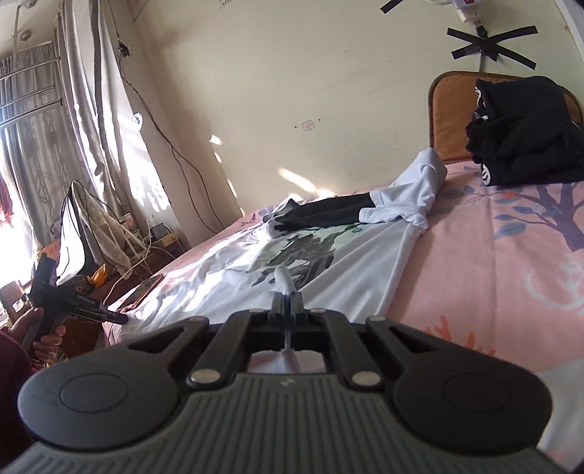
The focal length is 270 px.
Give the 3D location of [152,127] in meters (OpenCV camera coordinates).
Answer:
(-0.521, -0.409, 0.921)

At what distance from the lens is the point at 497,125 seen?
0.819 feet

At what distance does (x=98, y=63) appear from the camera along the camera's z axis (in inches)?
30.86

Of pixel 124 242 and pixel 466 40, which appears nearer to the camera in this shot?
pixel 466 40

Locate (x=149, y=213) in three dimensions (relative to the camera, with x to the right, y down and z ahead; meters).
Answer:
(-0.576, -0.078, 1.059)

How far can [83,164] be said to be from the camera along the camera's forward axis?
4.252ft

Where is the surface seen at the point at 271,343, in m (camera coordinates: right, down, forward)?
(-0.005, 0.039, 0.090)

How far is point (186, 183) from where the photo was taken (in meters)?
1.019

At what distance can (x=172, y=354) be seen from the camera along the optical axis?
0.204 feet

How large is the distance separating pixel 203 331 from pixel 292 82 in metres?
0.706

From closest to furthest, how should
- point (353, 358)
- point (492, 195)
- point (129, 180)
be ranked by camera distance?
point (353, 358) < point (492, 195) < point (129, 180)

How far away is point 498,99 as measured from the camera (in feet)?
0.821

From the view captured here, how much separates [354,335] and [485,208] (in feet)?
0.810

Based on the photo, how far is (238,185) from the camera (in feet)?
3.032

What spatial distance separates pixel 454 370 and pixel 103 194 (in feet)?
4.582

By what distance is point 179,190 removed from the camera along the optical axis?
99.2 cm

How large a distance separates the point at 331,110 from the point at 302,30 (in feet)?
0.765

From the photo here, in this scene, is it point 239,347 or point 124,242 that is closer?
point 239,347

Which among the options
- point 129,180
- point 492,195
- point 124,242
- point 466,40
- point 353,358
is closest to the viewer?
point 353,358

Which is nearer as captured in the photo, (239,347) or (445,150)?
(239,347)

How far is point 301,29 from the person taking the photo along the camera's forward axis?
55.0 cm

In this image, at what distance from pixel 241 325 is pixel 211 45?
924 mm

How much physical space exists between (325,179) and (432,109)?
0.344m
